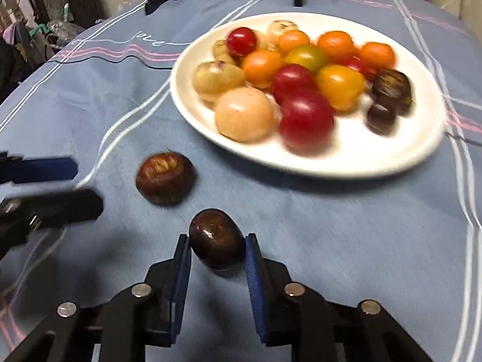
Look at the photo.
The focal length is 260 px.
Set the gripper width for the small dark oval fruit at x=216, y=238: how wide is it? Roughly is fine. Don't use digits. twenty-three millimetres
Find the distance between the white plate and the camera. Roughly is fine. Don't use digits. one hundred sixty-seven millimetres
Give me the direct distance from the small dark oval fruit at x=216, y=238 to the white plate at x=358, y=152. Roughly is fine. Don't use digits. one hundred twenty-seven millimetres
